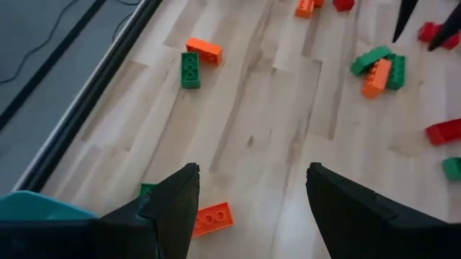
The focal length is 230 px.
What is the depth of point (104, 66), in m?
0.422
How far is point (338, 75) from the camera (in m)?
0.430
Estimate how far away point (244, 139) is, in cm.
38.1
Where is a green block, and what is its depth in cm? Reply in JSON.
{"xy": [189, 57], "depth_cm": 42.2}
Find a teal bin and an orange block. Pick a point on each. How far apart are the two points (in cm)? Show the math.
Teal bin: at (24, 205), depth ≈ 28.8 cm
Orange block: at (213, 219), depth ≈ 31.5 cm
Offset in the image plane ≈ 23.5 cm
Depth offset = 31.5 − 28.8 = 2.7 cm
Distance = √(offset in the image plane² + depth offset²) = √(23.5² + 2.7²) = 23.7 cm
